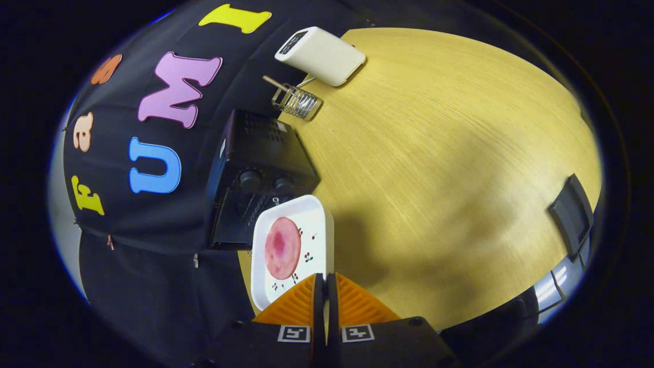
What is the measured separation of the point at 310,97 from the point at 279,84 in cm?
11.3

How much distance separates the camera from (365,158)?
0.31m

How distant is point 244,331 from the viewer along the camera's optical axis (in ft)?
0.17

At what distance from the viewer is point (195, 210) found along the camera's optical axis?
33.87 inches

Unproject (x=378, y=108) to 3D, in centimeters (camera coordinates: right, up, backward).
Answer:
(8.9, 15.3, -30.0)

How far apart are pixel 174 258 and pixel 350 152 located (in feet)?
3.67

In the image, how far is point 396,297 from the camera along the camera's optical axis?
206 millimetres

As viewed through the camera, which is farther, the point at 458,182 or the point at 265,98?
the point at 265,98

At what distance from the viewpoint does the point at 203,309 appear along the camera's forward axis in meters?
0.63

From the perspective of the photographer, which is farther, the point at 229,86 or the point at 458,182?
the point at 229,86

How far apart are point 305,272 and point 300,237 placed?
0.04 metres

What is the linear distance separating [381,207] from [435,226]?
0.286 ft

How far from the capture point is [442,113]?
21.1 cm

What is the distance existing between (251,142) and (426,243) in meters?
0.34

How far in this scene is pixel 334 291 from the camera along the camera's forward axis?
0.10 metres

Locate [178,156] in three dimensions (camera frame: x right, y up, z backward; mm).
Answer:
(-663, 160, -656)

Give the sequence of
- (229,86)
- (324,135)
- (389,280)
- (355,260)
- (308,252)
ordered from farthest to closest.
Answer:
(229,86) → (324,135) → (355,260) → (389,280) → (308,252)

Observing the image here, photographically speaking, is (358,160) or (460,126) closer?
(460,126)

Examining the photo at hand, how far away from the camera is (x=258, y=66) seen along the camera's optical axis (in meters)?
0.56

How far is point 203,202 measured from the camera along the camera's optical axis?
0.86 m

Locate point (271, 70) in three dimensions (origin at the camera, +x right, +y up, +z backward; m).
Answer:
(-0.213, 0.515, -0.593)

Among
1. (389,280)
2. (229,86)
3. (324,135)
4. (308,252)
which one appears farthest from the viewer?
(229,86)

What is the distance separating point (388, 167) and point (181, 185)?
0.94 m
